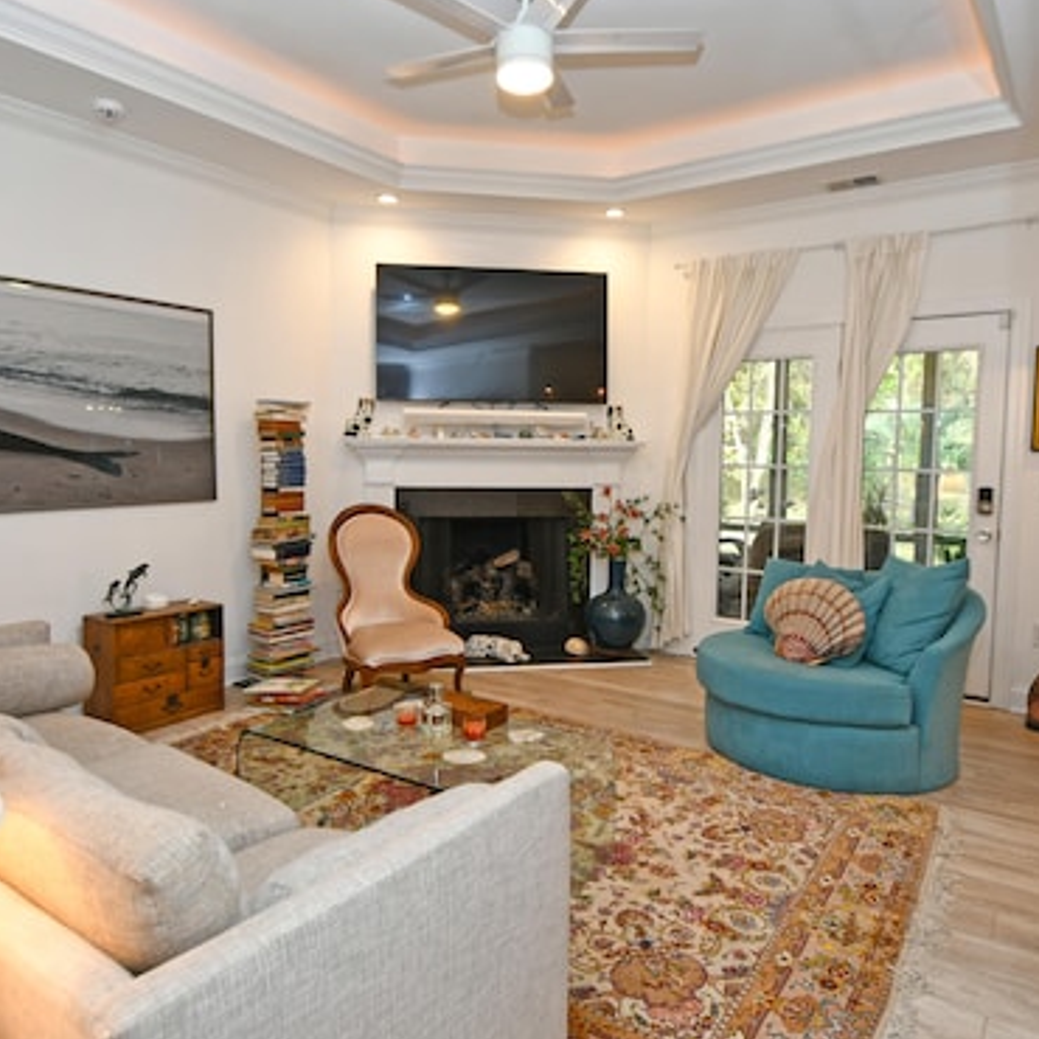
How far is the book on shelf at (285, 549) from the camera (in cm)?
449.6
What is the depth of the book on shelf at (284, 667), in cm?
449.6
